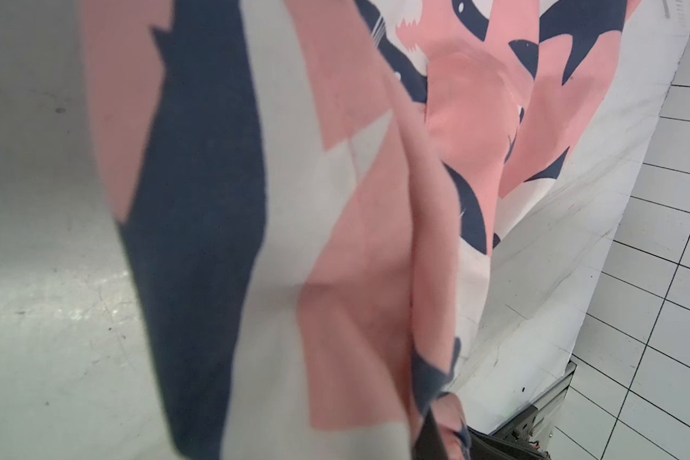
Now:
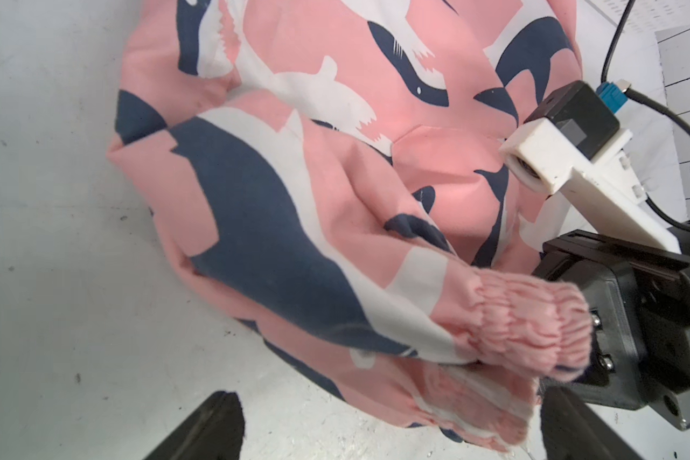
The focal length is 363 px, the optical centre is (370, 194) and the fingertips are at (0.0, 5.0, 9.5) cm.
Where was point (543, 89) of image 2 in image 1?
[574, 67]
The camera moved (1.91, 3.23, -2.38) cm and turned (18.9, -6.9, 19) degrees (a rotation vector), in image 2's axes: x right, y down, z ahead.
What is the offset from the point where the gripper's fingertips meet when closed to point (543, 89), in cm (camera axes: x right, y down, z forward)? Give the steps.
Match in image 1: (574, 67)
Lens distortion: small, but non-square pixels can throw off triangulation
Depth by eye ≈ 28.3 cm
Right of the camera ≈ 13.5 cm
Down from the camera ≈ -7.7 cm
From the fingertips = (right, down, depth) - fingertips = (13.5, -7.7, 28.3) - (0.0, 5.0, 9.5) = (13.5, -12.7, 18.8) cm
If I closed now, would that point be between the fingertips? no
